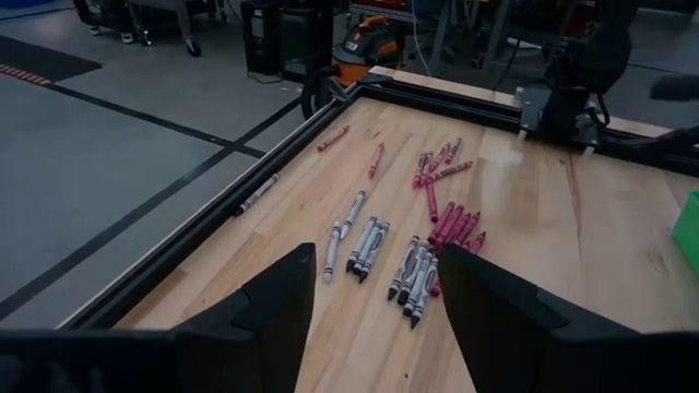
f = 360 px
**Question:** Horizontally in the frame, is the magenta crayon seen at column 450, row 205 to the right or left of the hand? Format: JSON
**Answer:** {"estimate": "right"}

**Question:** Would the gripper fingertips be able to reach the grey crayon seen at column 360, row 197 by moving at most 7 inches in a straight line? Format: JSON
**Answer:** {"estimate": false}

**Question:** Is 29 inches of forward travel enough to carry the fingertips beyond the point where they line up with the magenta crayon seen at column 450, row 205? Format: JSON
**Answer:** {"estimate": true}

